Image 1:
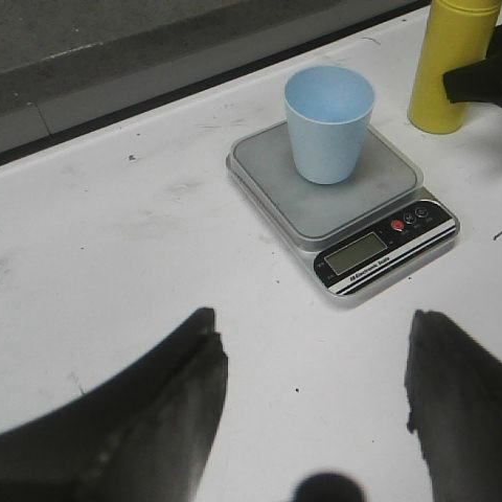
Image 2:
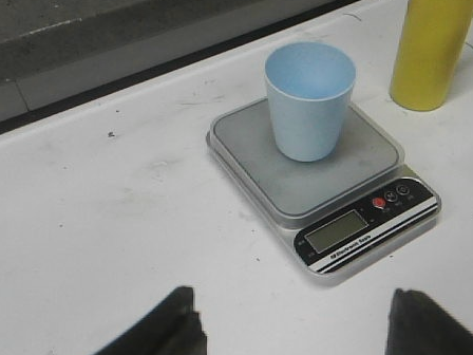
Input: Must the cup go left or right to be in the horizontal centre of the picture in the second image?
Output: left
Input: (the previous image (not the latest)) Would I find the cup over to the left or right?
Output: right
